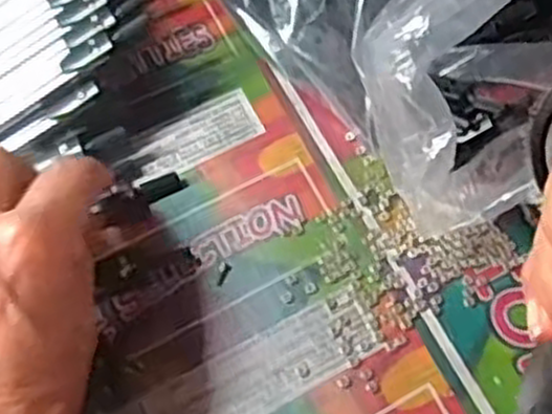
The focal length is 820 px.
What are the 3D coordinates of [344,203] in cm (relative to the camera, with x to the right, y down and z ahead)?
(3.0, -0.2, 35.2)

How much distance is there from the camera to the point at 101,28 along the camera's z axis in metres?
0.363

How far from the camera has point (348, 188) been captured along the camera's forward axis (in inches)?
14.02

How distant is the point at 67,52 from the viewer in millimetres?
367

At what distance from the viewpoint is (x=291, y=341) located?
0.327 m

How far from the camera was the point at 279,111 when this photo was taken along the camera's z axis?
380 mm

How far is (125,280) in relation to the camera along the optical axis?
1.140 ft

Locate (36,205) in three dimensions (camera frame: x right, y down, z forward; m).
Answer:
(-0.073, -0.002, 0.278)

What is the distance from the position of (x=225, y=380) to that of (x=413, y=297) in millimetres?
77

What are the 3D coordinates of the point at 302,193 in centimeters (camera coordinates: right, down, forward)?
(1.3, -0.7, 35.8)

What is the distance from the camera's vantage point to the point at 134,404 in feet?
1.072

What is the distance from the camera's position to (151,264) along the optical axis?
1.159 ft

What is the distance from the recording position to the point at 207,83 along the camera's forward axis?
397mm
